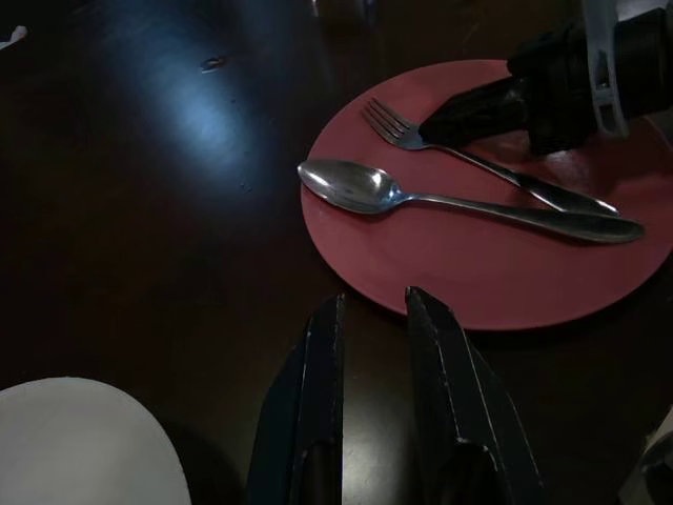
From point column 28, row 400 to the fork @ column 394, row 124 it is 10.0 in.
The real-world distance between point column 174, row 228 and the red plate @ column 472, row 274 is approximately 7.6 in.
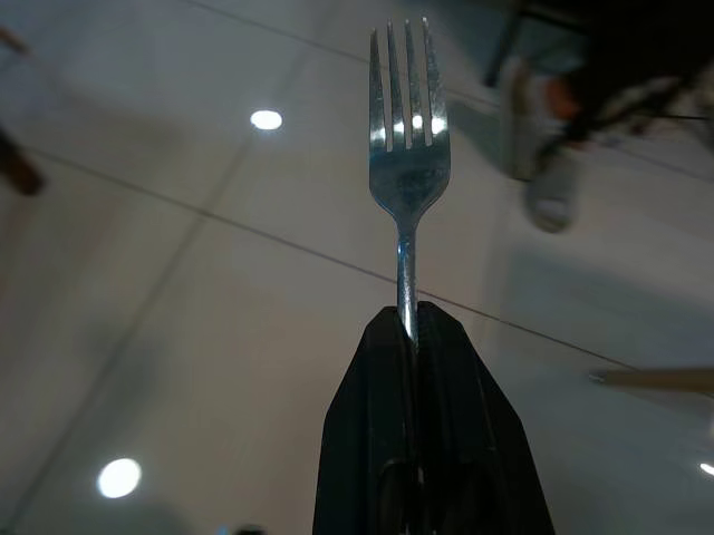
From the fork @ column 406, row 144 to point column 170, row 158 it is 36.3 in.
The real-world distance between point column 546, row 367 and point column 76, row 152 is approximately 40.2 in.
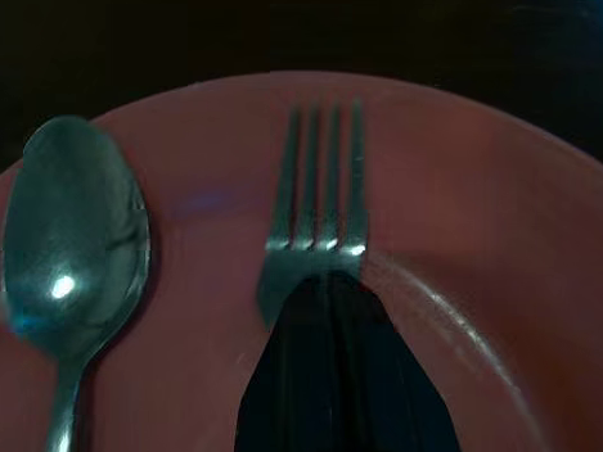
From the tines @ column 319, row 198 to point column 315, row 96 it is 1.1 in.
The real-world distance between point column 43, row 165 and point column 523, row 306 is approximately 4.5 in.
